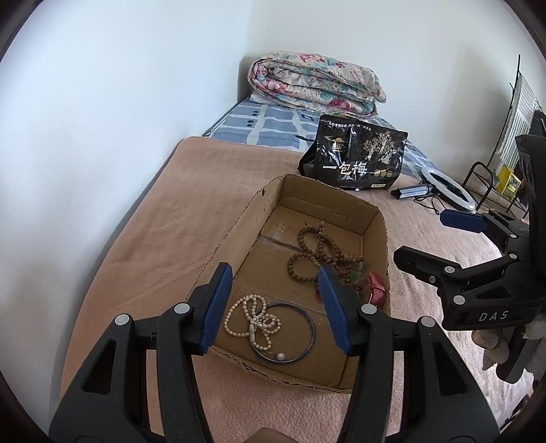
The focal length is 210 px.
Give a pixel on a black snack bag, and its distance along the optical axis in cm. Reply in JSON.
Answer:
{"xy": [355, 153], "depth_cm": 38.5}

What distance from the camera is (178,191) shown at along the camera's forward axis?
343 mm

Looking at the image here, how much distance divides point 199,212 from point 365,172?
0.34 m

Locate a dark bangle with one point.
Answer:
(307, 337)

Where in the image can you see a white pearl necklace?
(253, 319)

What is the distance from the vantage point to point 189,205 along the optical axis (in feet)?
1.06

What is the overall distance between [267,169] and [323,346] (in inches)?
13.77

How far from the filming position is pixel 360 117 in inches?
39.77

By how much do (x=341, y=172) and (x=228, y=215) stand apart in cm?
23.3

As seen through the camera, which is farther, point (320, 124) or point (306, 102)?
point (306, 102)

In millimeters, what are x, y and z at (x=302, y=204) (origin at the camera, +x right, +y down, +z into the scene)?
(46, -16, 336)

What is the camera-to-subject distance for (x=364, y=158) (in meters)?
0.40

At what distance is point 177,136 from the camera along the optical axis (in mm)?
439

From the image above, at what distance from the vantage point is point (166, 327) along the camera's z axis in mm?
61

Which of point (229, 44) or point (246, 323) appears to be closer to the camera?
point (246, 323)

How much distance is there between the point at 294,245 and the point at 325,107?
0.95m

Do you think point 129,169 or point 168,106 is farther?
point 168,106

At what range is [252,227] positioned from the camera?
10.43 inches

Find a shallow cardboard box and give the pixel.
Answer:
(235,222)

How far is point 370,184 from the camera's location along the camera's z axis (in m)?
0.43

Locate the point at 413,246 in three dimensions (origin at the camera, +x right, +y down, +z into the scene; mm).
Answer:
(259, 58, 325)
